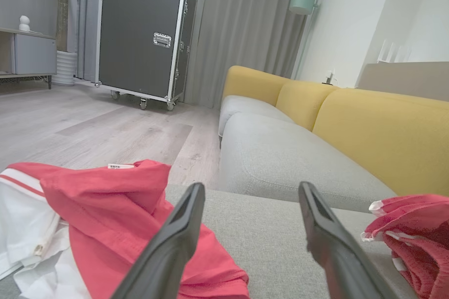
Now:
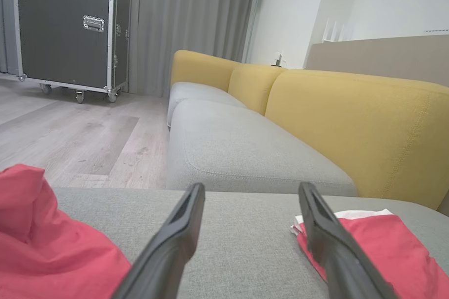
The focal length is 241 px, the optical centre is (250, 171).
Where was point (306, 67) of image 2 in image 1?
[358, 86]
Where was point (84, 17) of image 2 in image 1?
[155, 34]
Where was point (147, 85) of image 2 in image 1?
[201, 96]
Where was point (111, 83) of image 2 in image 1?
[171, 94]
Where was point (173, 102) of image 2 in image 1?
[226, 113]
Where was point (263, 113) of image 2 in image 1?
[311, 129]
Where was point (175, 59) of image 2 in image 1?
[229, 74]
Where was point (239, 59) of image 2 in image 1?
[288, 75]
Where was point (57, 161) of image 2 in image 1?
[124, 159]
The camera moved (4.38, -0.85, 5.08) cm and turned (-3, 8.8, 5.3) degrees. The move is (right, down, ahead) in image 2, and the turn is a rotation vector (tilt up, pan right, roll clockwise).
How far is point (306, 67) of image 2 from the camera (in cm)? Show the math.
Same point in image 1: (358, 86)
Lens distortion: small
Corrected for the turn = (358, 86) rotated by (3, -8.8, -5.3) degrees = (309, 69)
Disparity in x = 309 - 306 = 3 px, too small to triangulate
Depth ≈ 183.0 cm
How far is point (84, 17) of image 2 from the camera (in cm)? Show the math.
Same point in image 1: (155, 34)
Lens distortion: too large to triangulate
Depth ≈ 189.3 cm
